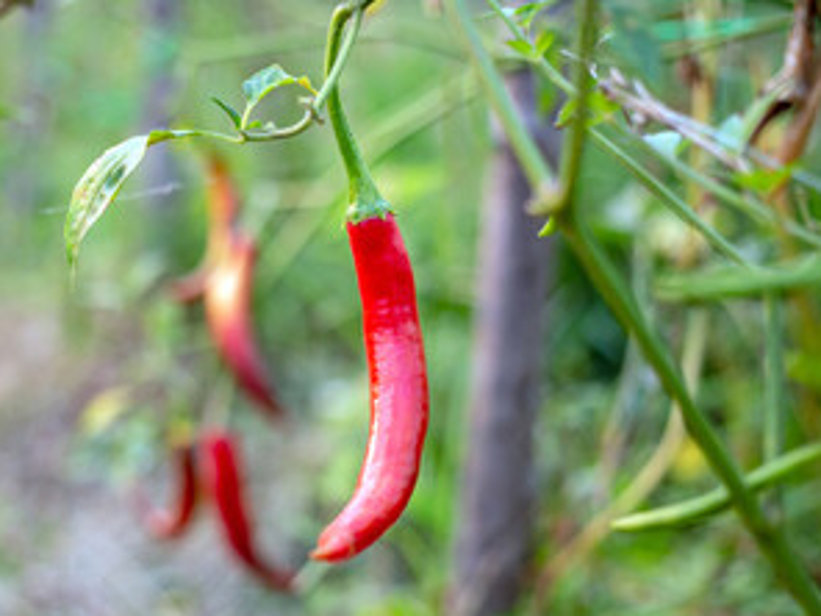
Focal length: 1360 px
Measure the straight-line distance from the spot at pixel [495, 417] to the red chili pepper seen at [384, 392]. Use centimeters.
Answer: 34.9 centimeters
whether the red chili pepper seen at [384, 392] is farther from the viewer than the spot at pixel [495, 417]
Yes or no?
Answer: no
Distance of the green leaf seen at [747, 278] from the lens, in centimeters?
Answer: 46.9 centimeters
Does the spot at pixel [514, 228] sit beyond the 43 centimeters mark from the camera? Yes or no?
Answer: yes
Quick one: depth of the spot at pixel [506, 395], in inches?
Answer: 26.4 inches
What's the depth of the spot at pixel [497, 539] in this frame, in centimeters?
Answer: 69.1 centimeters
